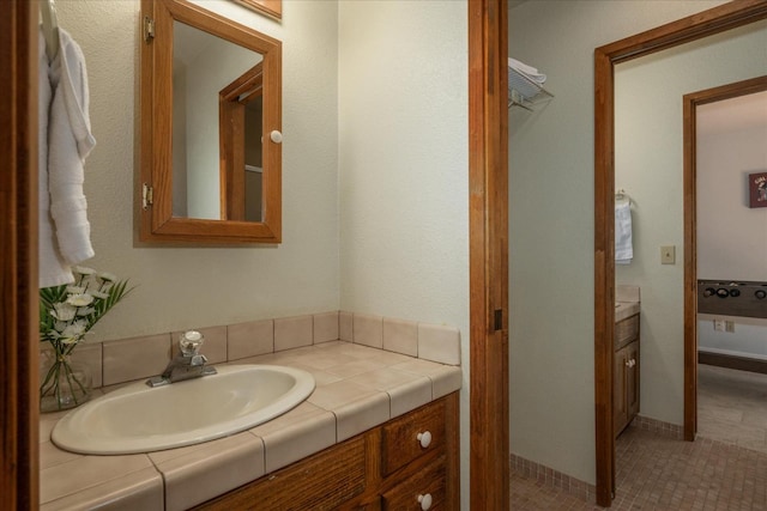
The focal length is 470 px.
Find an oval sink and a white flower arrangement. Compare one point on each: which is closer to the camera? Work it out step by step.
Oval sink: at (182, 411), depth ≈ 90.4 cm
White flower arrangement: at (73, 321), depth ≈ 80.8 cm
Compare the depths: 80.8 < 90.4
Closer to the camera: white flower arrangement
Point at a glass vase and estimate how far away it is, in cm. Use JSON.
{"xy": [62, 382], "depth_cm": 80.0}
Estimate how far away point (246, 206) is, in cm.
111.0
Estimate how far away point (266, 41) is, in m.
1.134
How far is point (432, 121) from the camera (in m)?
1.091
